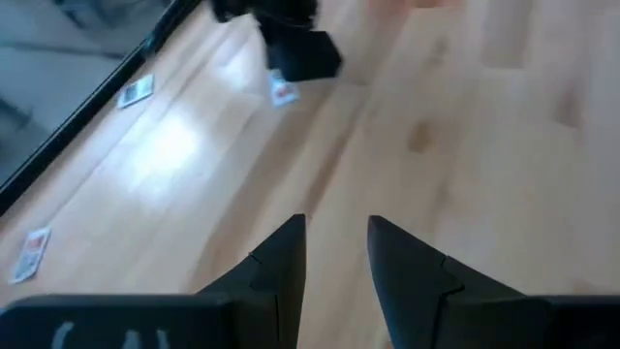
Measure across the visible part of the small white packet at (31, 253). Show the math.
True size ~ 6.1 cm
Edge pixels: (20, 282), (41, 229)
Apparent size = sqrt((41 - 20)**2 + (282 - 229)**2) = 57 px
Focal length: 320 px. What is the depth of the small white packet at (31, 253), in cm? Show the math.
Distance from the camera = focal length * true size / apparent size = 320 * 6.1 / 57 = 34.2 cm
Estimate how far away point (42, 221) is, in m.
0.376
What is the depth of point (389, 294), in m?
0.085
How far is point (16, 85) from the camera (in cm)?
288.0
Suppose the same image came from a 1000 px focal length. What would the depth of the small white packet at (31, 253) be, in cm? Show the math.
Distance from the camera = focal length * true size / apparent size = 1000 * 6.1 / 57 = 107.0 cm
